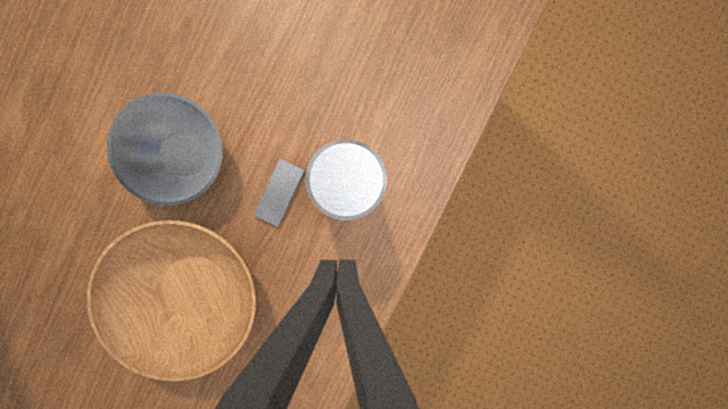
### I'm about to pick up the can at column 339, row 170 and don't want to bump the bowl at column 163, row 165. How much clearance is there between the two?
Approx. 9.7cm.

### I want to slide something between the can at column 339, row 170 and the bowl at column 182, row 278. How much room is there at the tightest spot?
Approx. 10.0cm.

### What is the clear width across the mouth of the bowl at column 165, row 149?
Approx. 10.7cm.

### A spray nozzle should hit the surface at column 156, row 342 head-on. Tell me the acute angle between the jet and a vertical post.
Approx. 44°.

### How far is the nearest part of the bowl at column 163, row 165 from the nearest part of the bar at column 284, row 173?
Approx. 5.4cm.

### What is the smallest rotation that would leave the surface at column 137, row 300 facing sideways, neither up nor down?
Approx. 51°.

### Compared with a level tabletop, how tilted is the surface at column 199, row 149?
Approx. 1°.

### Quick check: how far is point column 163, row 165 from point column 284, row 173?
Approx. 13.7cm.

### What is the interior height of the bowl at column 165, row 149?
Approx. 3.8cm.

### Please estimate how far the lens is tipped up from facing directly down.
Approx. 5°.

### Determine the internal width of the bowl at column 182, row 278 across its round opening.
Approx. 16.1cm.

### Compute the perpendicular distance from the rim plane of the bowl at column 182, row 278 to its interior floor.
Approx. 4.7cm.

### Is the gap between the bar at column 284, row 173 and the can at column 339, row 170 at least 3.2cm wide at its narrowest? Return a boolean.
False

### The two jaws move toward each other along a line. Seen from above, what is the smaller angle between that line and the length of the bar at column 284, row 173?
Approx. 65°.

